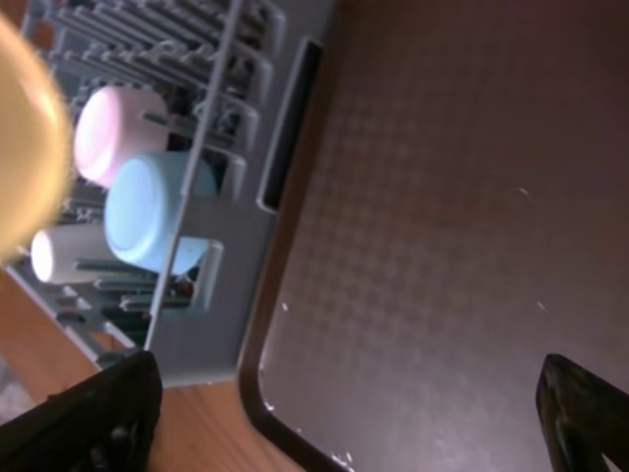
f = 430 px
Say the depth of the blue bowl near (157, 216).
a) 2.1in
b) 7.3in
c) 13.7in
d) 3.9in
c)

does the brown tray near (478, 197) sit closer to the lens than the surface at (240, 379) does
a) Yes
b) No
a)

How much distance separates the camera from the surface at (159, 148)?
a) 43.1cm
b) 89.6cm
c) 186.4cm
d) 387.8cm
a)

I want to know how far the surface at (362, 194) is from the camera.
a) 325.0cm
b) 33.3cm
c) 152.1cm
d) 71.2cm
b)

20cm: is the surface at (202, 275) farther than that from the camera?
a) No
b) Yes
b)

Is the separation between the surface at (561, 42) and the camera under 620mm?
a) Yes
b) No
a)

